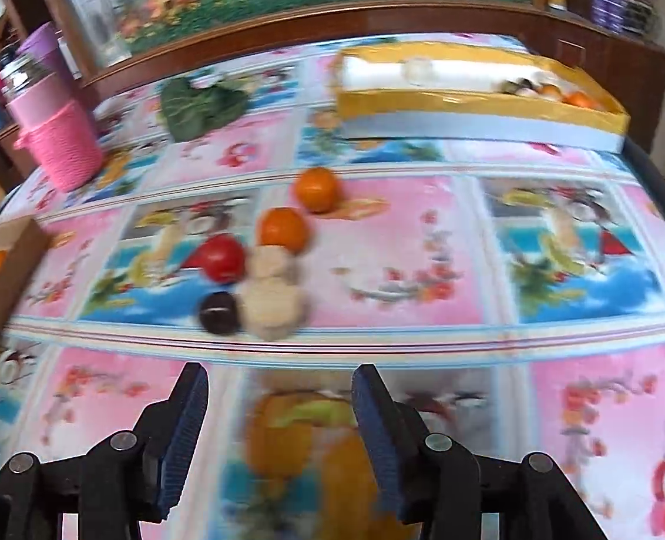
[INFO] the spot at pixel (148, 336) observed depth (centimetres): 19.9
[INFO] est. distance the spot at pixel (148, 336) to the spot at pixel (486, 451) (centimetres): 19.8
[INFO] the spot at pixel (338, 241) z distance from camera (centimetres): 23.0
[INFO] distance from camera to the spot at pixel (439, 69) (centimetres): 38.2
